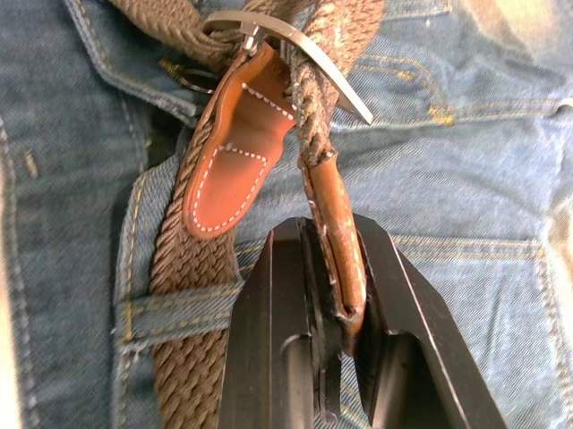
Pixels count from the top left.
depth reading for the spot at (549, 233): 25 centimeters.
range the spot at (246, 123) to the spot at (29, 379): 11 centimeters.
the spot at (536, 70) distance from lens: 29 centimeters.
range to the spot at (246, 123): 12 centimeters.
